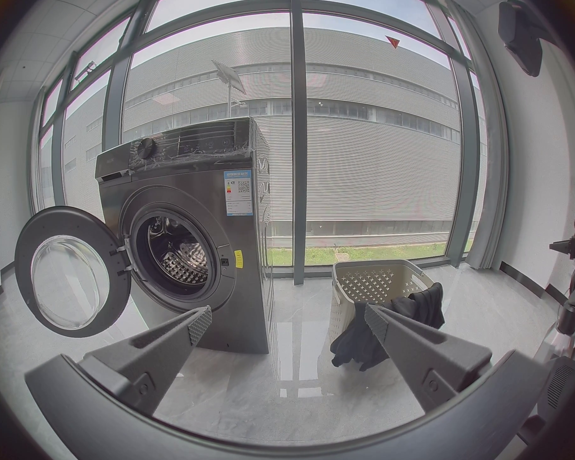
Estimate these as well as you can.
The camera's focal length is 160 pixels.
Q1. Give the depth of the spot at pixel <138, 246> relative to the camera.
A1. Around 17.2 in.

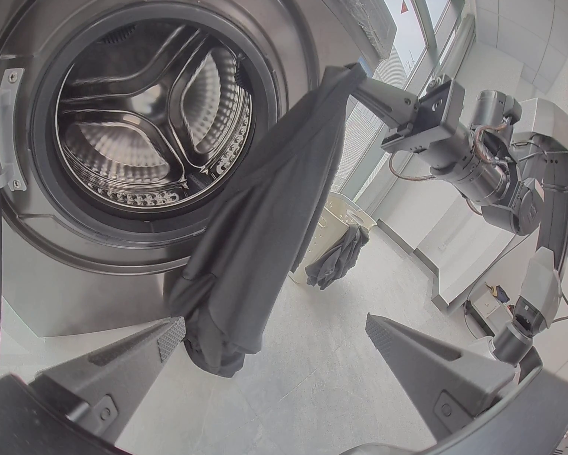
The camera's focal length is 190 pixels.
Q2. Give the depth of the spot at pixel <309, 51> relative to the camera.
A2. Around 7.9 in.

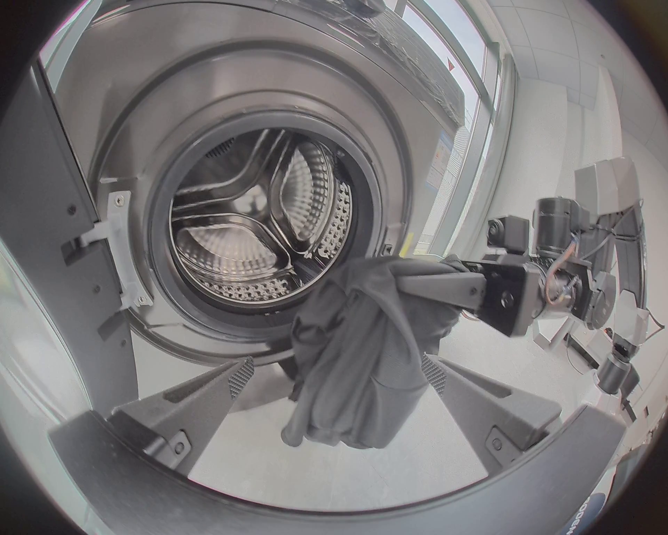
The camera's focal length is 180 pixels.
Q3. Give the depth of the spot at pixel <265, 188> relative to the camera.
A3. Around 16.2 in.

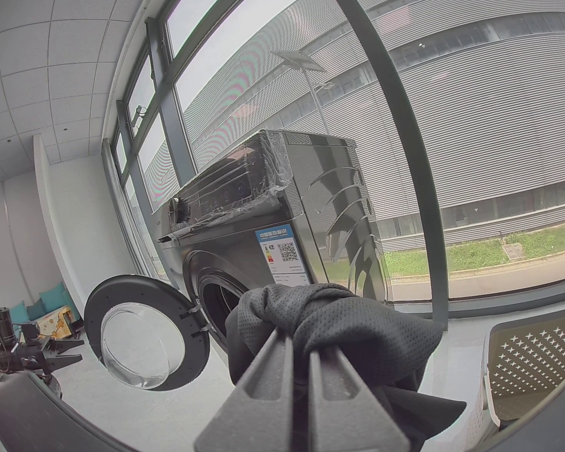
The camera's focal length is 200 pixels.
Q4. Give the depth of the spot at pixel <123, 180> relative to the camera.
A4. Around 119.7 in.

